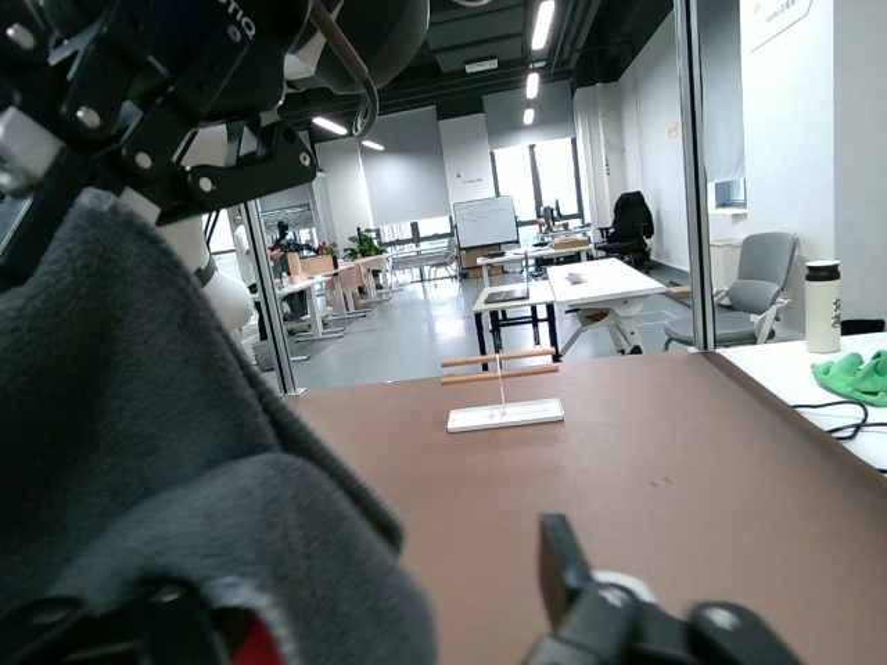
[request] Estimate the distance from the fingertips to the grey cloth near [155, 460]. (Unit: centimeters) Tell me briefly.
[reply] Close to 7.8 centimeters.
